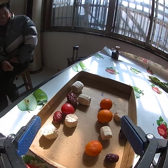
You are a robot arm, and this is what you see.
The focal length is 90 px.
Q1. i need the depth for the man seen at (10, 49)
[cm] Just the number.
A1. 63.9

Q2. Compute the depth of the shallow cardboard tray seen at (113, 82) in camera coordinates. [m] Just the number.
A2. 0.318

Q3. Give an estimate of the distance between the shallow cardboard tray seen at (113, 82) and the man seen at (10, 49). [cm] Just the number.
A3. 90.3

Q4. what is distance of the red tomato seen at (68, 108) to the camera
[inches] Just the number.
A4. 8.2

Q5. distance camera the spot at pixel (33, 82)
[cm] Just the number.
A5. 151.4

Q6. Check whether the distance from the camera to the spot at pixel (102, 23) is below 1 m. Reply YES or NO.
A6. NO

